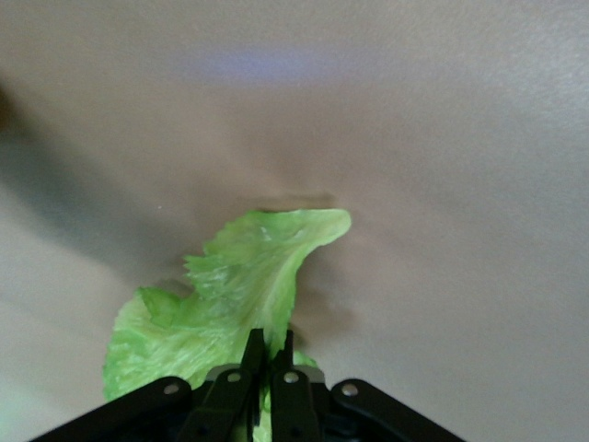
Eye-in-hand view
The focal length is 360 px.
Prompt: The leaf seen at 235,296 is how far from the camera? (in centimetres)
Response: The camera sees the leaf seen at 235,296 at a depth of 14.8 centimeters.

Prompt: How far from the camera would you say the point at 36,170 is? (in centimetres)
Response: The depth at the point at 36,170 is 15.3 centimeters.

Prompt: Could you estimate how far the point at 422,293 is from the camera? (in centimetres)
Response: Relative to the camera, the point at 422,293 sits at a depth of 14.7 centimeters.

